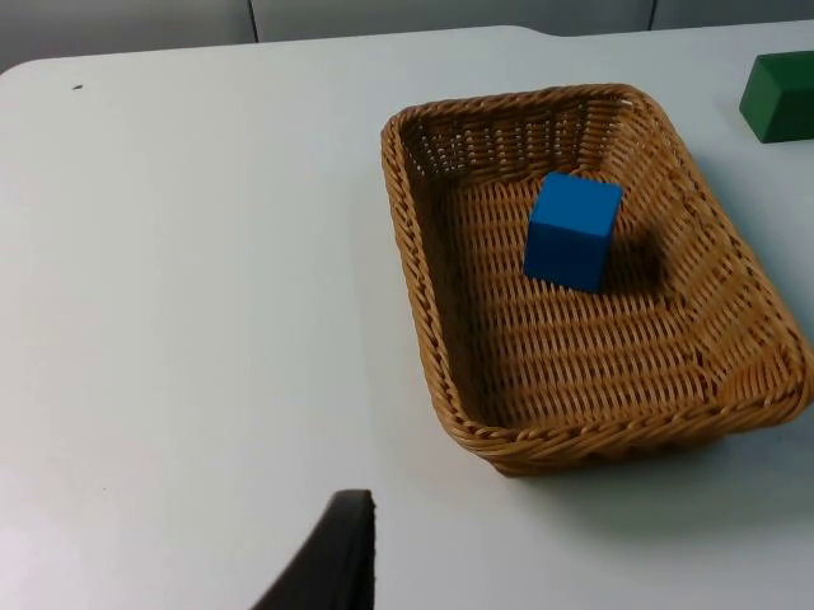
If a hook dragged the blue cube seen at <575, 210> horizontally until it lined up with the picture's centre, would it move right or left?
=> left
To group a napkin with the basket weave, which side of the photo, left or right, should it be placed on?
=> right
